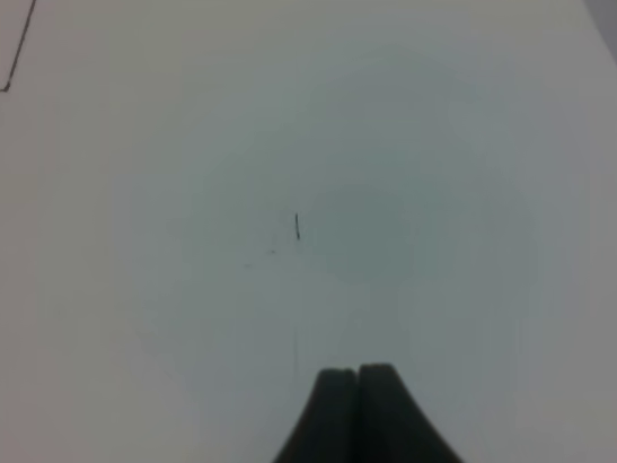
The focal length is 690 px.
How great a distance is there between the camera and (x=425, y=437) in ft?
0.300

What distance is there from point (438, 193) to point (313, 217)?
9.3cm

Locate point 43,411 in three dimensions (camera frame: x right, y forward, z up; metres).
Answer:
(-0.138, 0.368, -0.094)

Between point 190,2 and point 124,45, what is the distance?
0.078 metres

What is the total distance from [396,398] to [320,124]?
42.7cm

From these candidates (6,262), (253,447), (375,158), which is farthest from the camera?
(375,158)

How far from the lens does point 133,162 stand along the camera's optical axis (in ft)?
1.572

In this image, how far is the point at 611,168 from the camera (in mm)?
512

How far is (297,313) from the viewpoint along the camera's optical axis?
415mm

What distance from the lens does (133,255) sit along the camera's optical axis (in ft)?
1.417

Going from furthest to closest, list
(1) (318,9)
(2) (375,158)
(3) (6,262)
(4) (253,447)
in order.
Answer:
(1) (318,9) > (2) (375,158) > (3) (6,262) > (4) (253,447)

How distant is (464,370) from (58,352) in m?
0.230

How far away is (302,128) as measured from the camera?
51.2 cm

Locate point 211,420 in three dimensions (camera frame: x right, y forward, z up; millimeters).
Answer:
(-52, 370, -101)

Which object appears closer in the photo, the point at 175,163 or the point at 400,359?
the point at 400,359

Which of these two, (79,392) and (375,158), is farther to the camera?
(375,158)

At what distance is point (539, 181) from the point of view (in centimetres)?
49.8

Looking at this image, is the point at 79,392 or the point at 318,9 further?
the point at 318,9

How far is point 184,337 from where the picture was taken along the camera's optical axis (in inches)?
15.75

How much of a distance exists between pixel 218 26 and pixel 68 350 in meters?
0.309

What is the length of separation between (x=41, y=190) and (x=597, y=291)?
36.7 cm

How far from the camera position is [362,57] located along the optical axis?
1.867ft

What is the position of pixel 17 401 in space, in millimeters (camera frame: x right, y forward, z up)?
(-153, 370, -89)
